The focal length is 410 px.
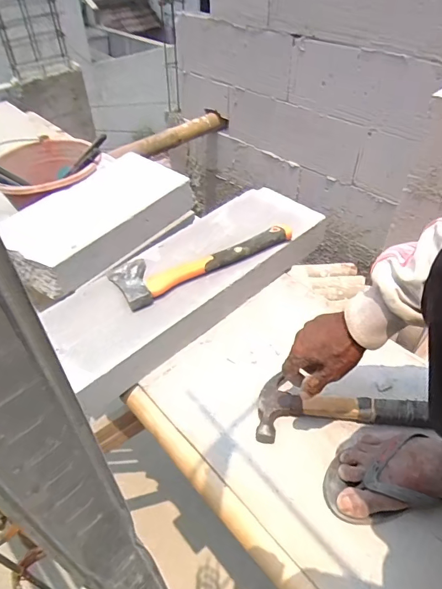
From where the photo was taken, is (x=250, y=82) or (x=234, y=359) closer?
(x=234, y=359)

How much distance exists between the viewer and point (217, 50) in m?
1.544

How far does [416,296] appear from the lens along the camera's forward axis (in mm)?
424

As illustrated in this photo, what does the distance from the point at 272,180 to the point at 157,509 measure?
5.895 feet

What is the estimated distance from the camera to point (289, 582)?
20.01 inches

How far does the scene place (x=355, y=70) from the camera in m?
1.204

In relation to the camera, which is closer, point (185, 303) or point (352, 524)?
point (352, 524)

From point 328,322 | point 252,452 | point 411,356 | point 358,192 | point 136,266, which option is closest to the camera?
point 328,322

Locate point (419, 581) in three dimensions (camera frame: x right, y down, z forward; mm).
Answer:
(232, 337, 485)

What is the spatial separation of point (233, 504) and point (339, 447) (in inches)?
6.86

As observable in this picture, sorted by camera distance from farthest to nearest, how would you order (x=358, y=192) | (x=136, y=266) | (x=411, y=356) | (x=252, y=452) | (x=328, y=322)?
(x=358, y=192) > (x=136, y=266) > (x=411, y=356) > (x=252, y=452) > (x=328, y=322)

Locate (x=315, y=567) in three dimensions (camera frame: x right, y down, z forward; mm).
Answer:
(115, 334, 506)

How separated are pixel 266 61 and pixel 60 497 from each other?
5.062ft

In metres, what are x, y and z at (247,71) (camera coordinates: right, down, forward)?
(0.095, -0.794, 1.467)

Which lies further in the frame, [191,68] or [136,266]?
[191,68]

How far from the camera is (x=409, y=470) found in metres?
0.525

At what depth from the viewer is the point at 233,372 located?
72.0cm

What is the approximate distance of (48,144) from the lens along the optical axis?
1.029 m

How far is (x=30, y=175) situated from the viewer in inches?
41.01

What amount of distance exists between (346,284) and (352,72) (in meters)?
0.637

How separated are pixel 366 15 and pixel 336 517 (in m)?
1.200

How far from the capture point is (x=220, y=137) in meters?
1.781

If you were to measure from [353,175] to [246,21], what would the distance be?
0.622 metres
